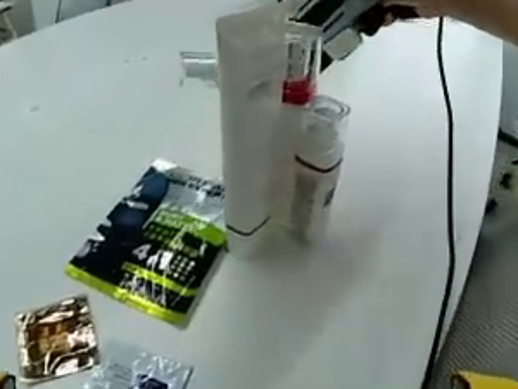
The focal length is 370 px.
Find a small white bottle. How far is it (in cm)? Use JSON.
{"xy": [320, 147], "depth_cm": 23.8}
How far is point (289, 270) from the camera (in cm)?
28.5
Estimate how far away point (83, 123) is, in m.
0.45
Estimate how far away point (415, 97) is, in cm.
52.6
